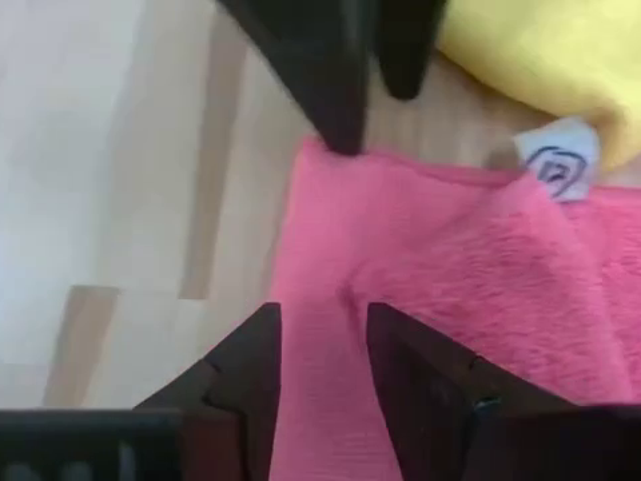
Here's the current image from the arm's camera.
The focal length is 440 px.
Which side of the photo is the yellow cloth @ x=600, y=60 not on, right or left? Left.
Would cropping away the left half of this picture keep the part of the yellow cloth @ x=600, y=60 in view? Yes.
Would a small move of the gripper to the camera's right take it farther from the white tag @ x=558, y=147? No.
